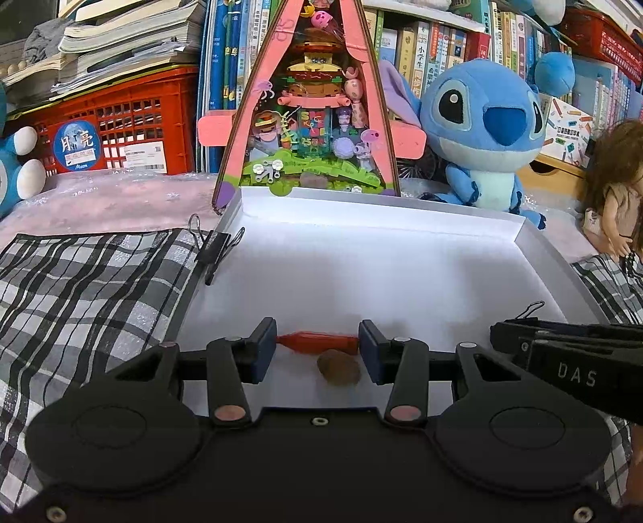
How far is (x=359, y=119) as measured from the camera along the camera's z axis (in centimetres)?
24.2

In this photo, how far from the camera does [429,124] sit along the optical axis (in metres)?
0.267

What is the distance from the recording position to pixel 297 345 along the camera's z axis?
6.28 inches

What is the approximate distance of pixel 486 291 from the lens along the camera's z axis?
0.695 ft

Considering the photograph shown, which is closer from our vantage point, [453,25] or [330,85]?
[330,85]

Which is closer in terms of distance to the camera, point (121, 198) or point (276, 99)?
point (276, 99)

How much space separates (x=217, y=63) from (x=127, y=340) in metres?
0.303

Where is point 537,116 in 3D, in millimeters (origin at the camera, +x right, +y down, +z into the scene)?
(220, -138, 220)

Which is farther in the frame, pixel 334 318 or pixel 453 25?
pixel 453 25

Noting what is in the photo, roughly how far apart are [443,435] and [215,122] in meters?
0.302

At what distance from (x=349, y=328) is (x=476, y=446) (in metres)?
0.134

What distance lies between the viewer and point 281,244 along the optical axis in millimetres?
235

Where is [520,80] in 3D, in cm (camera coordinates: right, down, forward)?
(20.5, -17.6, 21.7)

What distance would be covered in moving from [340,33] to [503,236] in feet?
0.820

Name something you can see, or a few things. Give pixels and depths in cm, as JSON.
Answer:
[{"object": "checked black-and-white cloth", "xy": [89, 290], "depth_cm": 17.4}, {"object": "little brown stone", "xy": [338, 367], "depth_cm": 14.9}, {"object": "red plastic crate", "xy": [121, 125], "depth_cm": 29.4}, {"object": "pink triangle toy house", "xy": [314, 117], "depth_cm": 24.7}]

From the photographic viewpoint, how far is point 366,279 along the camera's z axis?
0.212 m

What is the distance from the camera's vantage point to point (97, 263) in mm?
200

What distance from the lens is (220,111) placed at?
0.279 m
